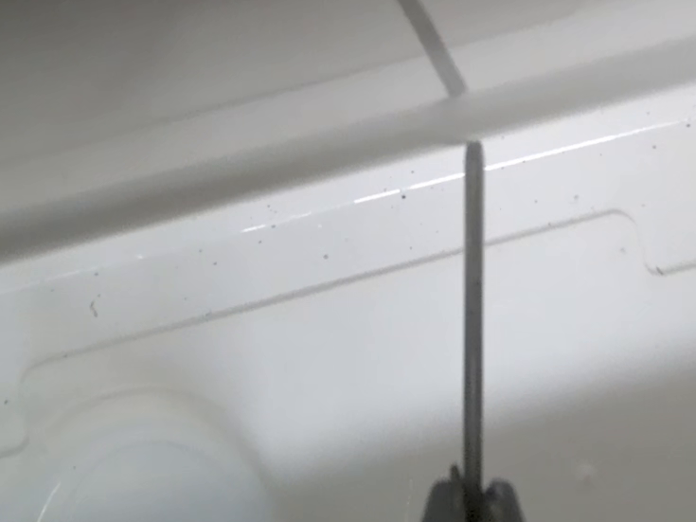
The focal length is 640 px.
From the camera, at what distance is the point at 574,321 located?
17.6cm

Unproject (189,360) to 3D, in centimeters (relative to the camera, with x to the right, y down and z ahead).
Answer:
(-4.0, 2.3, 19.2)

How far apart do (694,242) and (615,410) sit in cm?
5.1

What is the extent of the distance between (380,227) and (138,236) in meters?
0.063

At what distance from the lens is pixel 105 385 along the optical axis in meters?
0.196

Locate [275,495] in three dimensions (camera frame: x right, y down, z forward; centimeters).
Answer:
(-1.8, 5.8, 19.7)

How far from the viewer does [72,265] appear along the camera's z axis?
19.0 centimetres

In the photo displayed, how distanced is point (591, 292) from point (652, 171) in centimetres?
3.6

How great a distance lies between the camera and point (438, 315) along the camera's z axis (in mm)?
179

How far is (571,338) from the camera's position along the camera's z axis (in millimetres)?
177

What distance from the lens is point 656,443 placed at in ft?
0.596

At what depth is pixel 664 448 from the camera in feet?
0.597

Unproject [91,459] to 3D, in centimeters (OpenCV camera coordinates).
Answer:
(-6.5, 4.7, 20.0)

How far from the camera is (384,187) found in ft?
0.570

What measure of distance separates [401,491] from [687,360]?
88 mm

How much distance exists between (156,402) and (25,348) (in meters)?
0.036

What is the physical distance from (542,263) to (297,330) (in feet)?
0.226

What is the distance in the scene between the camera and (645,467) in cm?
18.4
